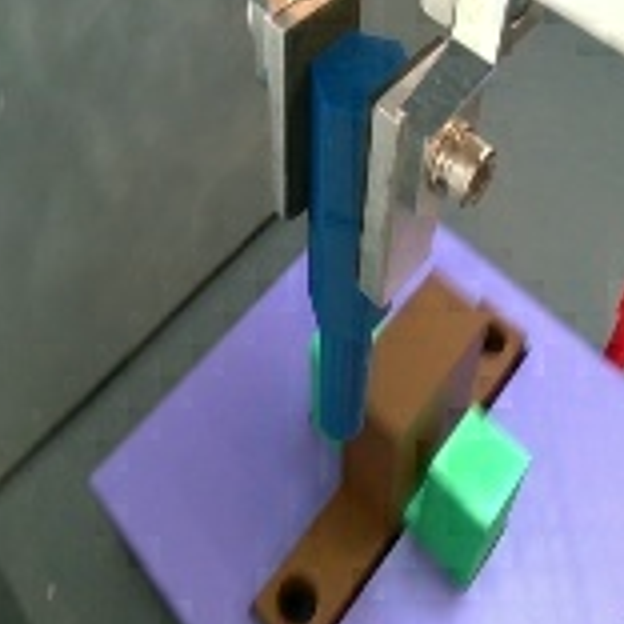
Input: Which is closer to where the photo was taken from, the surface at (378, 490) or the surface at (210, 370)?
Output: The surface at (378, 490)
Input: In terms of depth, which comes first from the camera: the surface at (394, 54) or the surface at (530, 534)?
Output: The surface at (394, 54)
Input: So which is further, the surface at (218, 582) or the surface at (262, 374)?
Output: The surface at (262, 374)
Input: Find the depth of the surface at (38, 126). Report lengths in mm. Roughly is fine.
Output: Approx. 388 mm
Input: What's the straight distance from the surface at (378, 490) over to the surface at (38, 126)? Report lengths in mm. Roughly is fine.
Output: Approx. 270 mm
Input: what's the real distance the surface at (218, 582) to the surface at (210, 370)
Report lengths in mm. Roughly is fine.
Output: Approx. 93 mm
Input: Using depth, how far is the surface at (530, 534) from the surface at (262, 374)? Report lengths in mm. Roughly is fine.
Output: Approx. 152 mm
